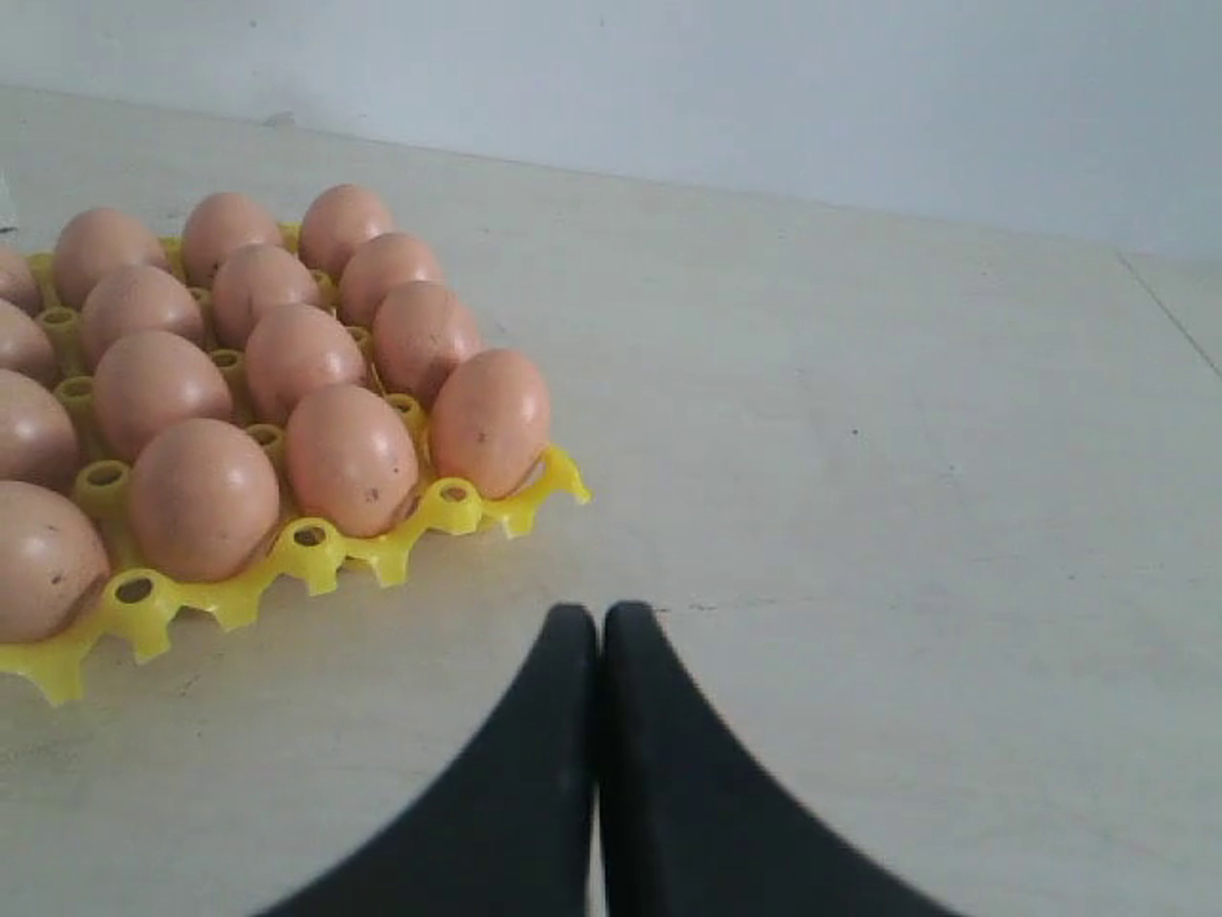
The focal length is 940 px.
Operator: If the wrist turned the camera toward the eggs at column 354, row 453, would it be turning left or right? Answer in JSON.
Robot: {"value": "left"}
Operator: If the eggs at column 354, row 453 were shoved to the right across the picture, would it head toward the edge or the middle? Answer in JSON.
Robot: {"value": "the middle"}
